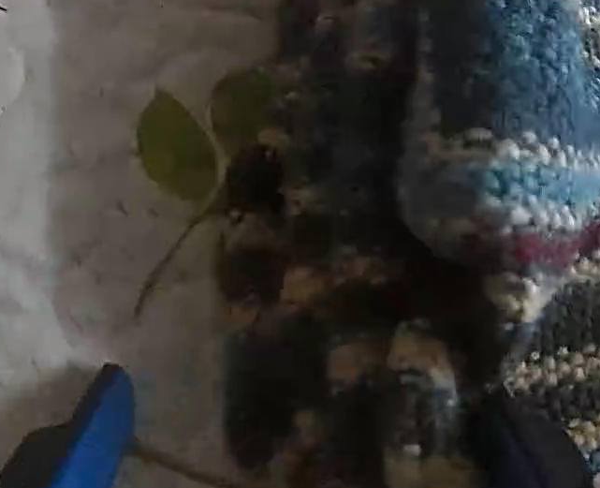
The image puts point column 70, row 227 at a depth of 12 cm.
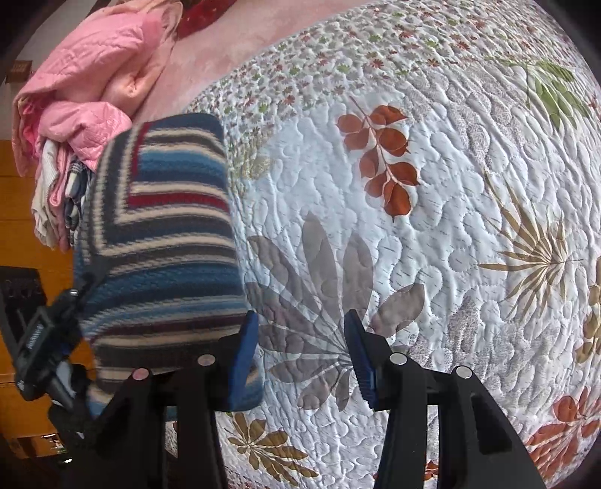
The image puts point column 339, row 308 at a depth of 18 cm.
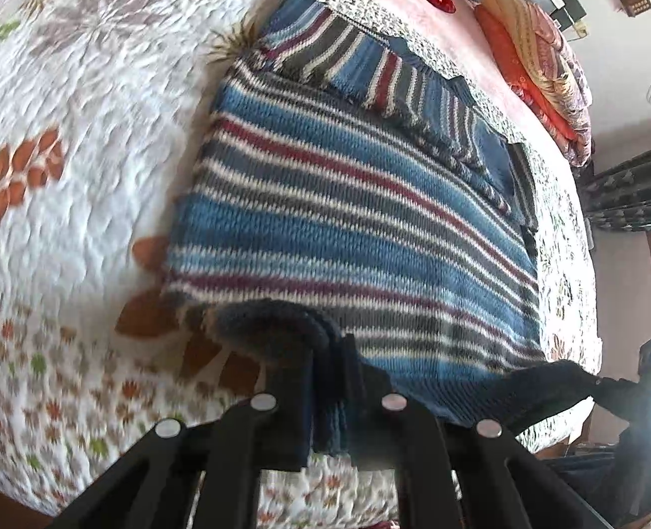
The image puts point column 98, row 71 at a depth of 16 cm.
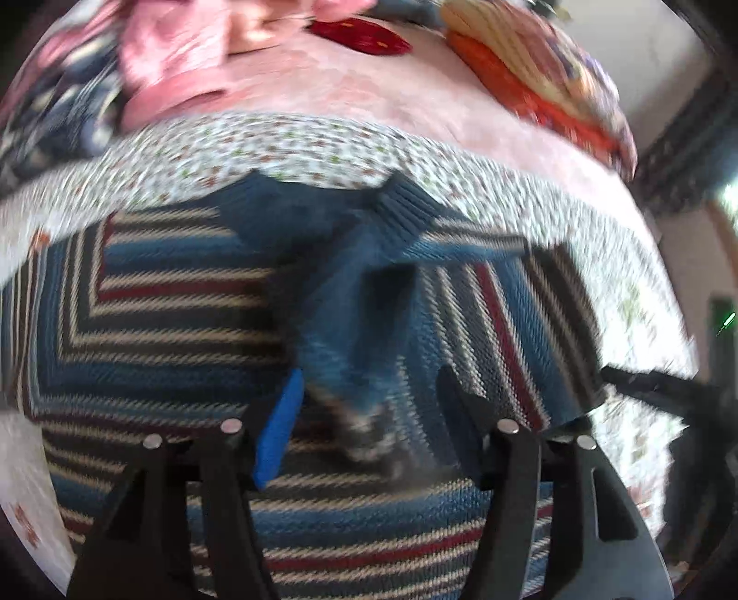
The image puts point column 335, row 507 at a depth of 14 cm.
